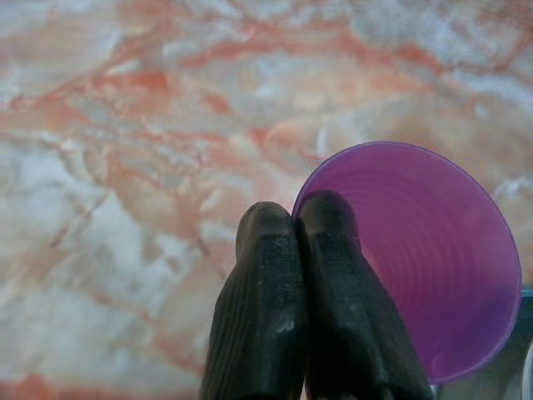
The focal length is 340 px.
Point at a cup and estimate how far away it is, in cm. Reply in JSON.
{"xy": [433, 259], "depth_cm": 13.4}
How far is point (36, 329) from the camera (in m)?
0.17
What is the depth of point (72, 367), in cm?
16.3
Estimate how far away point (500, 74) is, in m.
0.41
